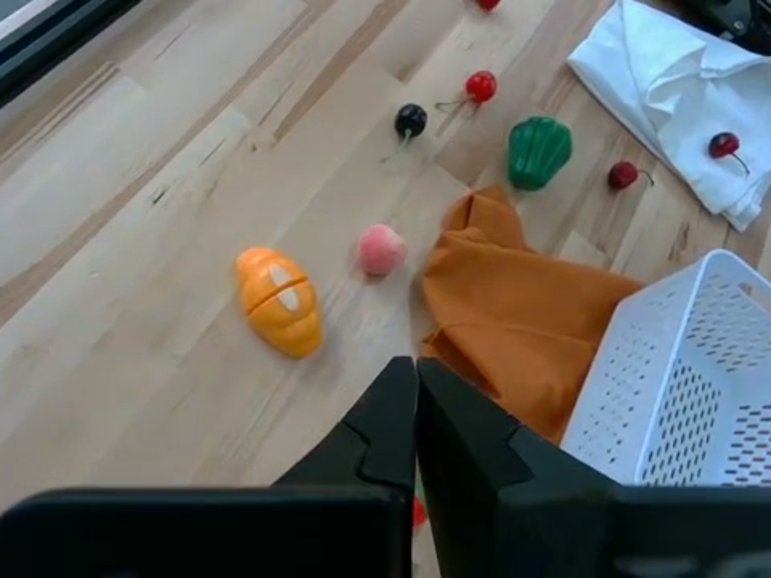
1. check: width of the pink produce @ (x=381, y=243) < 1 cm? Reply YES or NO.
NO
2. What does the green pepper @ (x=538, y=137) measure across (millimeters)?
46 mm
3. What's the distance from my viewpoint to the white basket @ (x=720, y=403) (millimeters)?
409 mm
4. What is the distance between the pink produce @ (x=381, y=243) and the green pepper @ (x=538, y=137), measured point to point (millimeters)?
157 mm
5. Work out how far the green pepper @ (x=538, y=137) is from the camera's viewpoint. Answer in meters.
0.393 m
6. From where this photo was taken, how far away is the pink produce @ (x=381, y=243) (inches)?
13.3 in
